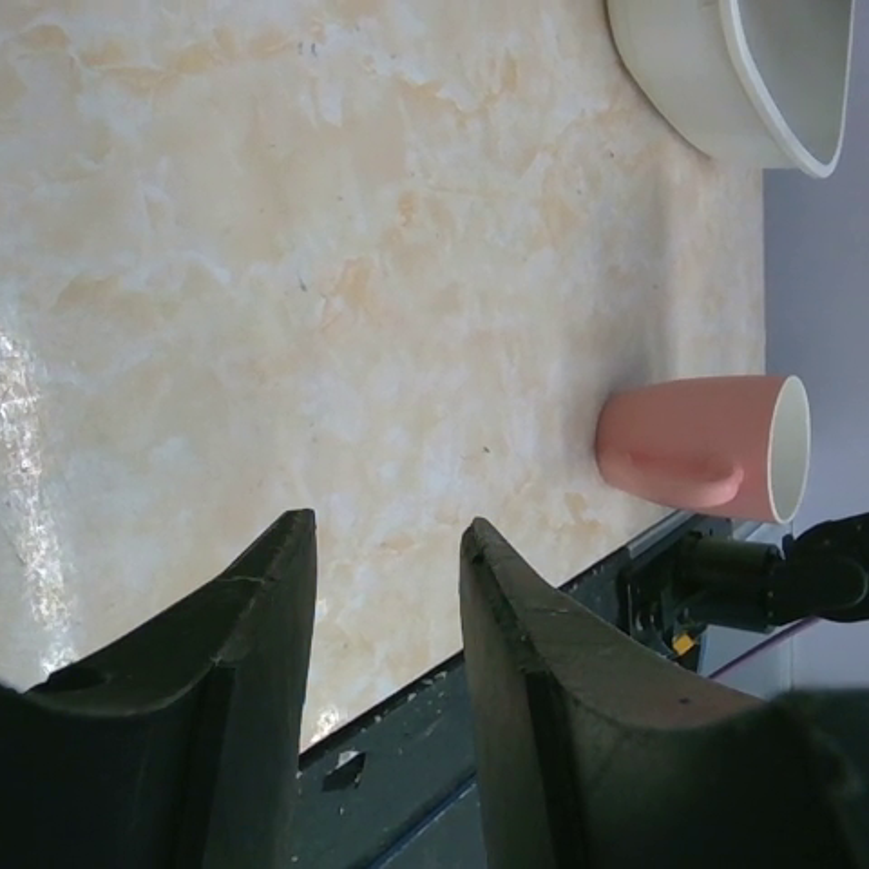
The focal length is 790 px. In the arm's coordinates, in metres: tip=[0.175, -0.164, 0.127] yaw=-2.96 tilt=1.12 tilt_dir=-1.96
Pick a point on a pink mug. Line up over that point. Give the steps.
Pink mug: pixel (703, 444)
Going straight down, the gripper lands at: (78, 496)
Error right in the image ≈ 0.313 m
Error up in the image ≈ 0.012 m
Image right, in the arm's axes = (cos(yaw), sin(yaw)) = (cos(-2.96), sin(-2.96)) = (-0.984, -0.181)
Image up, in the arm's axes = (-sin(yaw), cos(yaw)) = (0.181, -0.984)
Move = error right * image right + error up * image up = 0.313 * (-0.984, -0.181) + 0.012 * (0.181, -0.984) = (-0.306, -0.068) m
New position = tip + move = (0.175, -0.164) + (-0.306, -0.068) = (-0.131, -0.232) m
Length of the move = sqrt((-0.306)^2 + (-0.068)^2) = 0.313 m
Lined up already (within 0.02 m)? 0.313 >= 0.02, so no
